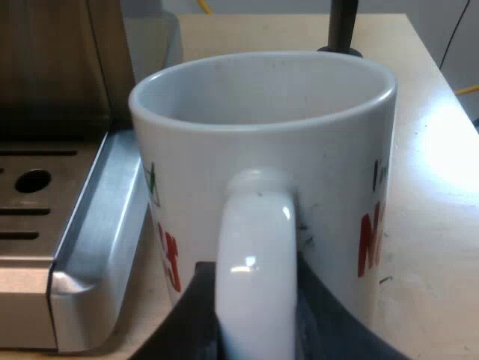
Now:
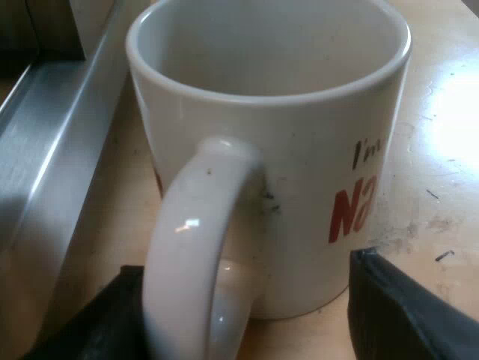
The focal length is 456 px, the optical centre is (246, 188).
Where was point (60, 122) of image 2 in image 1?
[132, 178]
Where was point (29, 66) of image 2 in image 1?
[107, 133]
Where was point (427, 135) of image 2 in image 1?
[389, 184]
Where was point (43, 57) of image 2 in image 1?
[115, 125]
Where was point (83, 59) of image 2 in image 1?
hidden
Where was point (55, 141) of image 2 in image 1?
[130, 192]
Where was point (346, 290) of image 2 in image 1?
hidden
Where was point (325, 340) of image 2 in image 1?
hidden
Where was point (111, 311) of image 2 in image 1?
on the gripper
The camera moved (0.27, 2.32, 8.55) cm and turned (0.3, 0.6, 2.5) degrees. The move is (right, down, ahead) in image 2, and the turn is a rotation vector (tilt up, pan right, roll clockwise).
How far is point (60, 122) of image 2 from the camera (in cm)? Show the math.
In image 1: (132, 178)
Lens distortion: small
Without the rotation = (132, 178) rotated by (-0.3, -0.6, -2.5) degrees = (127, 185)
Parallax in x = 127 - 60 = 67 px
Pixels from centre = 127 - 246 = -119 px
Depth = (focal length * move right - pixels from centre * move ahead) / parallax = (456 * 0.27 - (-119) * 8.55) / 67 = (123.12 - (-1017.45)) / 67 = 1140.57 / 67 = 17.0 cm
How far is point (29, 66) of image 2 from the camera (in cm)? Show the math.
In image 1: (107, 133)
Lens distortion: small
Without the rotation = (107, 133) rotated by (-0.3, -0.6, -2.5) degrees = (100, 141)
Parallax in y = 141 - 66 = 75 px
Pixels from centre = 141 - 188 = -47 px
Depth = (focal length * move down - pixels from centre * move ahead) / parallax = (456 * 2.32 - (-47) * 8.55) / 75 = (1057.92 - (-401.85)) / 75 = 1459.77 / 75 = 19.5 cm
